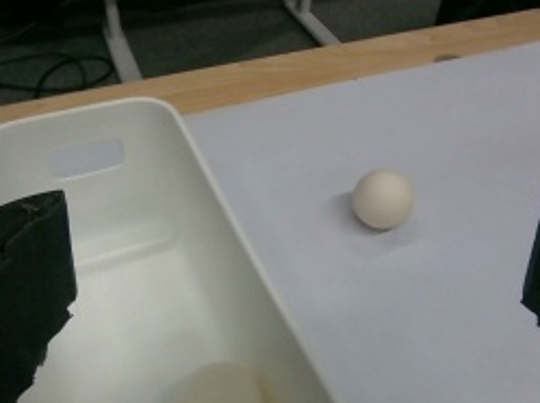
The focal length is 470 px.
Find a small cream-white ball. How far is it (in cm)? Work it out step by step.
Location: (382, 193)
Edges: (352, 199), (413, 199)
Apparent size = 413 - 352 = 61 px
True size: about 3.9 cm
Depth = focal length * true size / apparent size = 470 * 3.9 / 61 = 30.0 cm
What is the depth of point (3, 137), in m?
0.232
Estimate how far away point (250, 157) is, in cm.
37.0
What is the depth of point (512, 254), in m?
0.317
